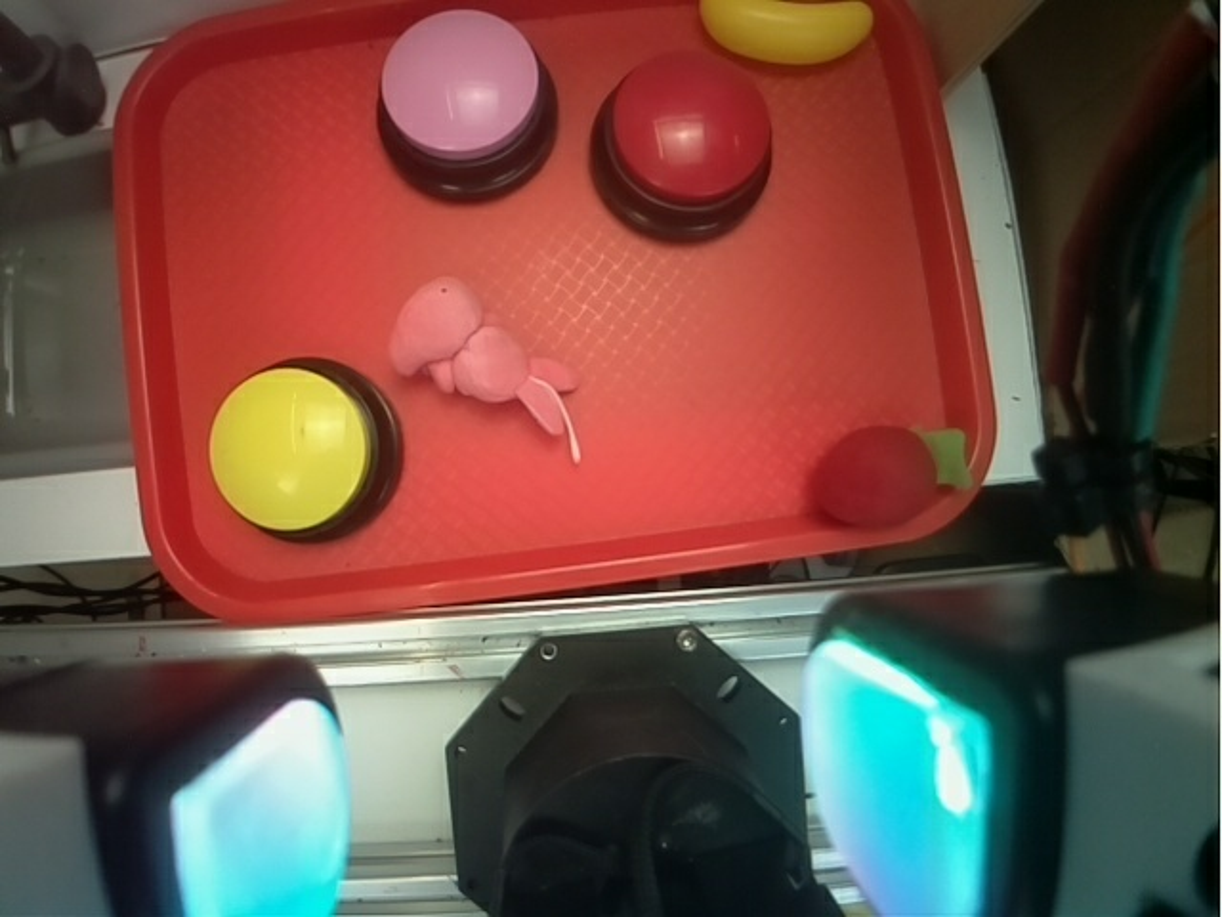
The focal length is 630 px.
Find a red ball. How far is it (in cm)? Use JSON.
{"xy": [877, 474], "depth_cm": 27.4}
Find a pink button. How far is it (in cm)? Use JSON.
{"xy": [461, 86], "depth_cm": 27.1}
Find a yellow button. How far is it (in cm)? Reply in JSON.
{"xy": [293, 449], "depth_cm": 25.9}
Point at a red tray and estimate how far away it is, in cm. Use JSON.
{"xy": [804, 381], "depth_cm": 30.4}
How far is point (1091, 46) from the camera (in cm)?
26.5
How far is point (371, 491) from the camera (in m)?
0.278
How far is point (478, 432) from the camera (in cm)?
29.9
